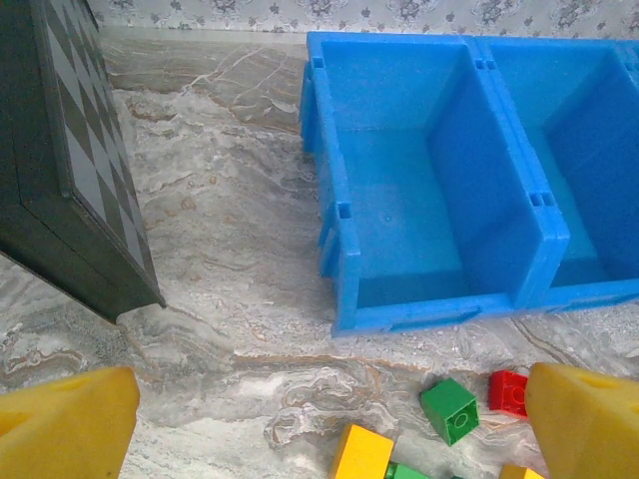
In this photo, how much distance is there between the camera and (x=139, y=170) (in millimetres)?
377

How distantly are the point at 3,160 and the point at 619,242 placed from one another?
18.67 inches

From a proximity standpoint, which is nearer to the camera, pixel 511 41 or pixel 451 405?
pixel 451 405

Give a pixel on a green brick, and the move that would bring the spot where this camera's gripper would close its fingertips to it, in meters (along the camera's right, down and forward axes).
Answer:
[449, 410], offset (0.093, 0.093, 0.200)

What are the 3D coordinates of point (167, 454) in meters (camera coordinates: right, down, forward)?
(-0.114, 0.156, 0.282)

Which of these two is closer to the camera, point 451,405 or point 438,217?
point 451,405

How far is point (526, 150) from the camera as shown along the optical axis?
11.82 inches

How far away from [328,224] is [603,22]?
1.830 feet

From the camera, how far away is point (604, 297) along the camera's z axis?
329 millimetres

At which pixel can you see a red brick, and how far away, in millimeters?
(509, 392), 312 millimeters

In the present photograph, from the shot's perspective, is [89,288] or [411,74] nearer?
[89,288]

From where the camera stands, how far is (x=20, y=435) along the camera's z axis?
0.062 metres

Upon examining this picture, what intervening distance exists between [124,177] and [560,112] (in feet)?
1.499

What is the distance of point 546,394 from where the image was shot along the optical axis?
0.085m

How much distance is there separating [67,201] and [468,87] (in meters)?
0.319

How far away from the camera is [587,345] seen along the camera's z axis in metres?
0.360

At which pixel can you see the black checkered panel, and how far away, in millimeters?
[70,180], 174 millimeters

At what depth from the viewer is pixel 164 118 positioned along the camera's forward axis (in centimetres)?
40.6

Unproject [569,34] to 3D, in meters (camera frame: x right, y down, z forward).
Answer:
(0.357, -0.299, 0.563)

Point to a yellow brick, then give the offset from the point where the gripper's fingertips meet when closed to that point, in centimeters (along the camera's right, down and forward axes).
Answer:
(360, 453), offset (2.4, 11.3, 17.7)

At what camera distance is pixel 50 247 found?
0.195 meters
